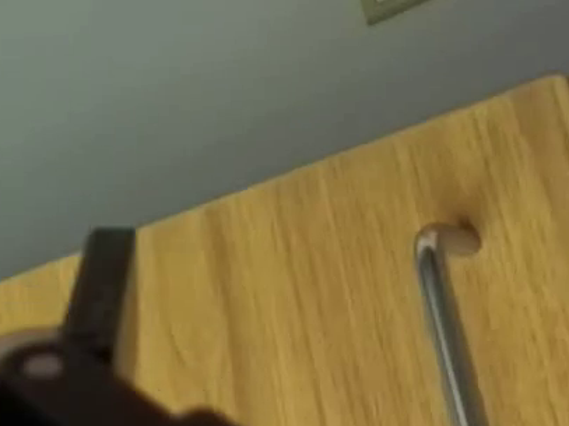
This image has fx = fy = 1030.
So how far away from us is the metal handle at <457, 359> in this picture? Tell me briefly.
Somewhere near 10.5 inches.
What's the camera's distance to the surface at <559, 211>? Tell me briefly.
Somewhere near 10.5 inches.
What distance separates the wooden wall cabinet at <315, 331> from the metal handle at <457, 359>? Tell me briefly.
Just about 1.8 inches.
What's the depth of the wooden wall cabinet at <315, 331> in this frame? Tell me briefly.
Somewhere near 11.7 inches.
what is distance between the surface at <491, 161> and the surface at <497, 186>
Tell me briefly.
Roughly 0.3 inches in a straight line.
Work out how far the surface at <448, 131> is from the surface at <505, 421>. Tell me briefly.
Roughly 3.1 inches.
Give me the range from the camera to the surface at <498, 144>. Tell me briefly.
Depth: 11.0 inches.
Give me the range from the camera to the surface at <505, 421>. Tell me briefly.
That's 10.5 inches.
